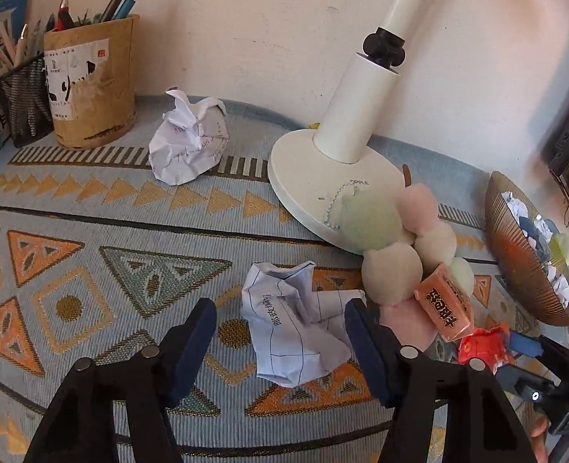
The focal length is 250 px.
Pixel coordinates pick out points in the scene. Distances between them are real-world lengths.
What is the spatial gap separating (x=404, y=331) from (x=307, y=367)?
65mm

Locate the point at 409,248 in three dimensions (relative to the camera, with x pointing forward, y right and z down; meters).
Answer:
(0.146, 0.080, 0.011)

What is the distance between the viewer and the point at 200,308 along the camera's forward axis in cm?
9.6

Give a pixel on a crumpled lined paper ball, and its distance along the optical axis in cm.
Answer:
(296,328), 10.1 cm

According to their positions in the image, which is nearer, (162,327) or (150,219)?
(162,327)

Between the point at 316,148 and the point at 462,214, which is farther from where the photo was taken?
the point at 462,214

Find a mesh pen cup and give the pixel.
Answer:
[26,97]

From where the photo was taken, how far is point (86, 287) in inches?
4.22

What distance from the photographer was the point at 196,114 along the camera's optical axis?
14.8 cm

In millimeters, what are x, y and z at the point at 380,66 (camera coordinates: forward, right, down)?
(152, 75, -128)

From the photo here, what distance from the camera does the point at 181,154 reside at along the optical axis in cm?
15.5

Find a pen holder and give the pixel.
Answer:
(91,85)

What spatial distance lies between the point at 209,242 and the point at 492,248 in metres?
0.361

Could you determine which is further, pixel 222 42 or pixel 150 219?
pixel 222 42

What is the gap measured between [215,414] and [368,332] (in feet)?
0.265

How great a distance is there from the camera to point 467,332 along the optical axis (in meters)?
0.105

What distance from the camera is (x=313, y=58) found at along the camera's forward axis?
21.4 centimetres

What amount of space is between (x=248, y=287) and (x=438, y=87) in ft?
1.052

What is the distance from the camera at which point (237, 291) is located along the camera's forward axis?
0.137 metres

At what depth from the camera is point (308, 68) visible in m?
0.223
